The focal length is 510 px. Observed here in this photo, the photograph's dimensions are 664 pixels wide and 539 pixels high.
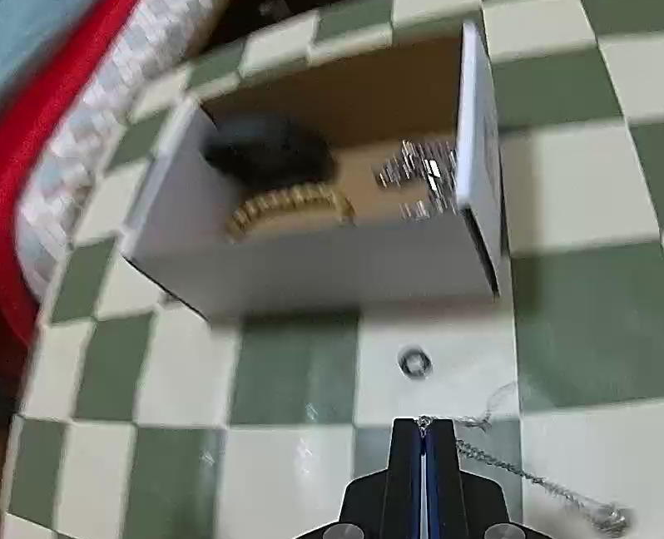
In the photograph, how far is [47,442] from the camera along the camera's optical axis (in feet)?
1.107

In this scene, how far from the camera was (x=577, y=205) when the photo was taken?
0.790ft

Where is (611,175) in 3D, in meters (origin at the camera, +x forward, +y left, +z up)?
(0.240, -0.146, 0.052)

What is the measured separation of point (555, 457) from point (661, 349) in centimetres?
6.7

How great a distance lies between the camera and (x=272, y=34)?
1.586 feet

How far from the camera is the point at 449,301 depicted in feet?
0.811

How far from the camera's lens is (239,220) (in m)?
0.339

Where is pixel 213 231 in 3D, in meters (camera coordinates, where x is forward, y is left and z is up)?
(0.325, 0.077, 0.025)

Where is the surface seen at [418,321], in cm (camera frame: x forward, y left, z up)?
(24.9, -4.3, -2.6)

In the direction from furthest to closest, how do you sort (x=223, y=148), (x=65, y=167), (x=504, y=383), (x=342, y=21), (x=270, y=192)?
(x=65, y=167) > (x=342, y=21) > (x=270, y=192) > (x=223, y=148) > (x=504, y=383)

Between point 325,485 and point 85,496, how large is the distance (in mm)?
186

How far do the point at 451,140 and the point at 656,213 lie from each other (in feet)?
0.424

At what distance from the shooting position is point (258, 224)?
33.6 centimetres

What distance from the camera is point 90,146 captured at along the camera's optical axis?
0.558 meters

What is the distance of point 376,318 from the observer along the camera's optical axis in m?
0.261

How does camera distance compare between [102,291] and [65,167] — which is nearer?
[102,291]

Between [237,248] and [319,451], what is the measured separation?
0.343 feet

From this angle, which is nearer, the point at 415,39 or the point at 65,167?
the point at 415,39

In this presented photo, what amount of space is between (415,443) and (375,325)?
0.513ft

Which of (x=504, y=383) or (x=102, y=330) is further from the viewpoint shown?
(x=102, y=330)

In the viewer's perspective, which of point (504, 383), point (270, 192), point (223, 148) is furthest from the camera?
point (270, 192)

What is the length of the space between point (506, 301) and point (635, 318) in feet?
0.204

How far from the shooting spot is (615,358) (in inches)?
7.70
